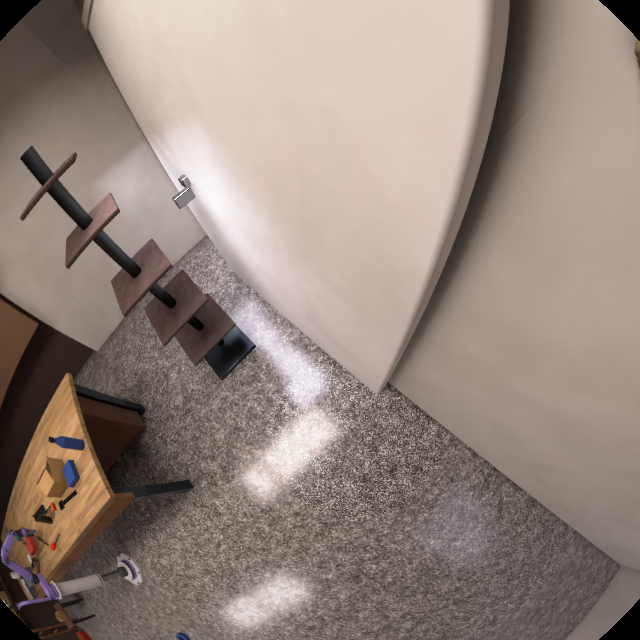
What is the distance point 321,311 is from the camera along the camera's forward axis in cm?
115.8

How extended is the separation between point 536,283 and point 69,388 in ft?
7.375

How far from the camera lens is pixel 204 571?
119.8 cm

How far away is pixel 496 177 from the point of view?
11.56 inches

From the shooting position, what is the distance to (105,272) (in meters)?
1.922

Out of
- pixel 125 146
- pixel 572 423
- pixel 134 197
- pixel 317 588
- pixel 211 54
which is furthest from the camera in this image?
pixel 134 197

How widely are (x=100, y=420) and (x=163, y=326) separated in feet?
3.190

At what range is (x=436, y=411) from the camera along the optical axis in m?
1.404

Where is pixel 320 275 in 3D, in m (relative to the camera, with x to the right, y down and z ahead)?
(0.002, -0.148, 0.839)

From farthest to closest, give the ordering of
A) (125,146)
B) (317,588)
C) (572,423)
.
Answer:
(125,146) → (317,588) → (572,423)

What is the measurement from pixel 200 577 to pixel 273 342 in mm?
2212

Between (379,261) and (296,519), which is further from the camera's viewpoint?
(296,519)

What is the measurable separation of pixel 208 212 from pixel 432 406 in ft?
5.817

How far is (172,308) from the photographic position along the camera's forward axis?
1.395m

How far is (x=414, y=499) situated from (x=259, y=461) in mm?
1123

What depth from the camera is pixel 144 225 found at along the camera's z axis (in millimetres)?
2017

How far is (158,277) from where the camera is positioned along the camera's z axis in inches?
41.51

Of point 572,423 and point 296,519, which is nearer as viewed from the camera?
point 572,423

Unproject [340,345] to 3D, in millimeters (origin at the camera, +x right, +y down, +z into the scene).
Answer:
(112, 139, 1388)

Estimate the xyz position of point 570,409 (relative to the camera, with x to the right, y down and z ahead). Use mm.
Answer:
(726, 259, 452)

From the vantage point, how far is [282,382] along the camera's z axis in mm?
1852

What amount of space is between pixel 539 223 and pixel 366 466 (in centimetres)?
167.7
